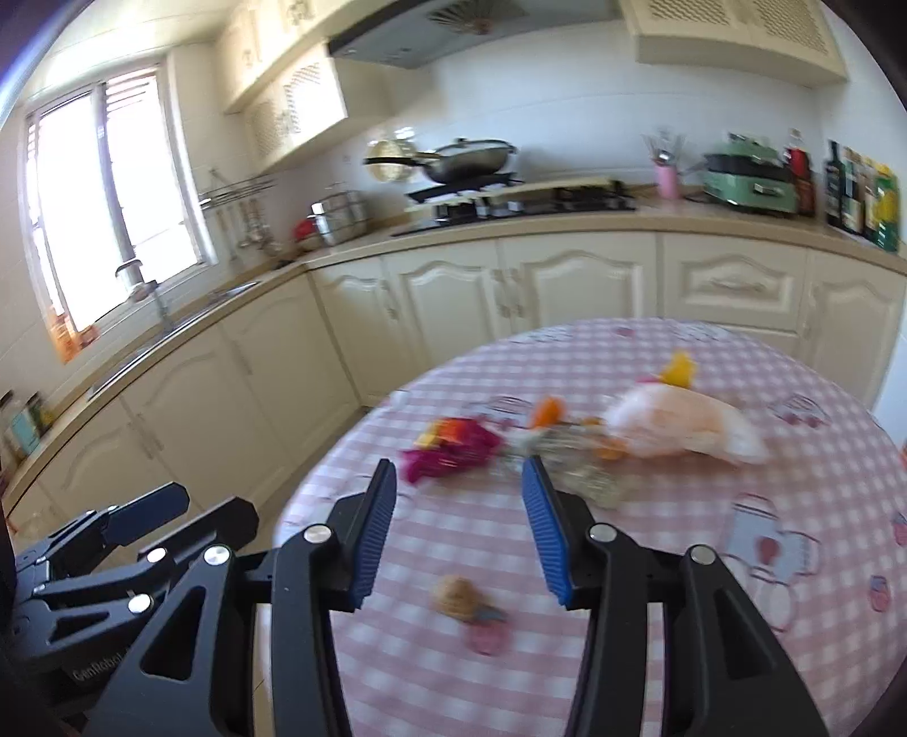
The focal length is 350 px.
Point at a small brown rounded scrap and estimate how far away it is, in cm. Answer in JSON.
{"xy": [457, 593], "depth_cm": 16.9}
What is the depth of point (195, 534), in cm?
8.7
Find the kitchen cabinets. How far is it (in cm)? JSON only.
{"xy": [567, 283], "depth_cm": 81.9}
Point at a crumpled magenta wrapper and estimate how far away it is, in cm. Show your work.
Pixel: (454, 451)
Edge pixels: (401, 459), (496, 433)
Apparent size = sqrt((496 - 401)^2 + (459 - 433)^2) = 98 px
Actual size: about 7.8 cm
Distance = focal length * actual size / apparent size = 350 * 7.8 / 98 = 27.9 cm
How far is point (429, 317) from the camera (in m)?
1.096
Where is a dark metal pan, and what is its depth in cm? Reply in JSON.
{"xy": [471, 156], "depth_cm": 94.7}
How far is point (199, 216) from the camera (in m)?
1.230
